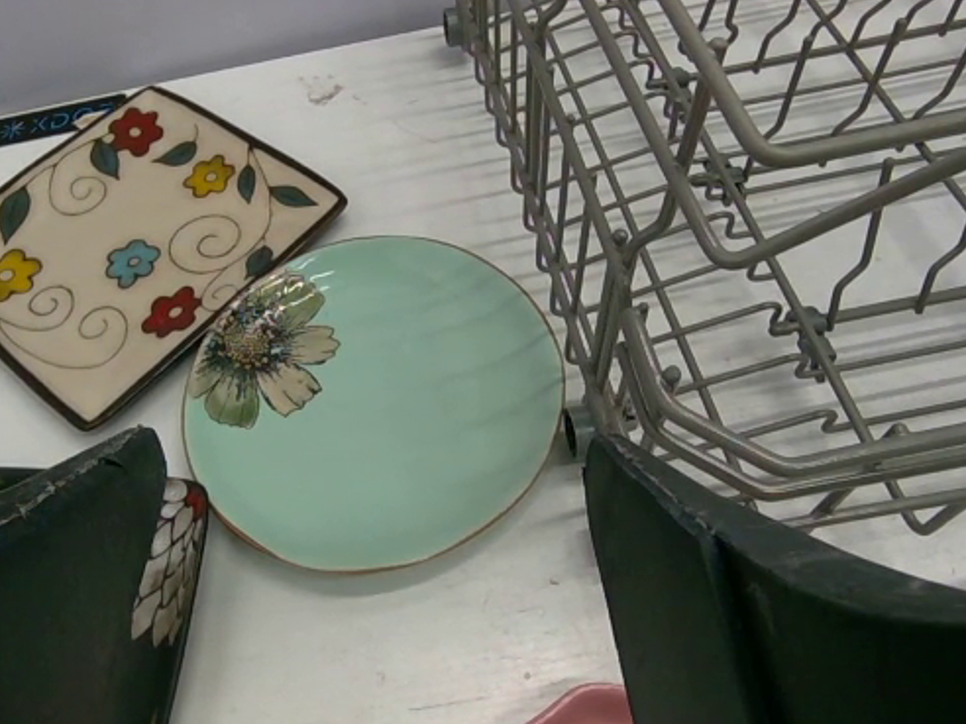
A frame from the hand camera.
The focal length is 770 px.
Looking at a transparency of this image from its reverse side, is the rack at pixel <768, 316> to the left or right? left
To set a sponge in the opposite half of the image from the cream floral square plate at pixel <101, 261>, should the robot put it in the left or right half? right
